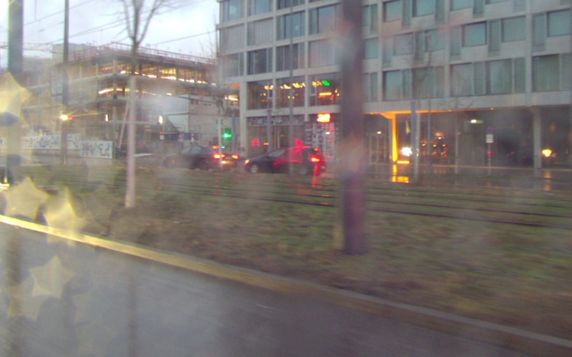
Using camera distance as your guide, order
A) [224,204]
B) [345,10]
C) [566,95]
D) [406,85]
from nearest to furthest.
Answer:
[345,10] < [224,204] < [566,95] < [406,85]

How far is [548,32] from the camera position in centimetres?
3377

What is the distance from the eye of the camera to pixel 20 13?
12428 mm

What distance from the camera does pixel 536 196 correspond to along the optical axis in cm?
1358

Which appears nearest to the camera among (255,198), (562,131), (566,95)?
(255,198)

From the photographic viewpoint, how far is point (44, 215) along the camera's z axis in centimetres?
965

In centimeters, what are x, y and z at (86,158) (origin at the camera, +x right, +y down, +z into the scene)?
(-2507, -254, 6522)

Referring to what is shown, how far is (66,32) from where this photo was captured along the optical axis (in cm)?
3451

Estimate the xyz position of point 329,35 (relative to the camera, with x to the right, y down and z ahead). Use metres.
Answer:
(4.06, -13.01, 47.50)

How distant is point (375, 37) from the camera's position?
138ft

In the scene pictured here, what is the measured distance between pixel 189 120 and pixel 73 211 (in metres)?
65.6

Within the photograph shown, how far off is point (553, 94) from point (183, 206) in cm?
3018

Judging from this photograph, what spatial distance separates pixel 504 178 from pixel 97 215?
26216mm

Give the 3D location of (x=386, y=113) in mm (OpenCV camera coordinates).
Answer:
(8264, -5171, 42223)

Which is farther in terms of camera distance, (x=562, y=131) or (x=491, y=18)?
(x=562, y=131)

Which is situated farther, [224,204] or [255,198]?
[255,198]

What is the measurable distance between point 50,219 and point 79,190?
6327 mm

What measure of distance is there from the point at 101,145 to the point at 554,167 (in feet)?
161

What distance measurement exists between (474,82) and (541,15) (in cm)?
838

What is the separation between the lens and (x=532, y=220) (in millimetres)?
8689

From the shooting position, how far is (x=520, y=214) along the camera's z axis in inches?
390

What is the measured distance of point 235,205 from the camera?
11202 millimetres

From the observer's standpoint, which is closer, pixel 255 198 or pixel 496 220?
pixel 496 220
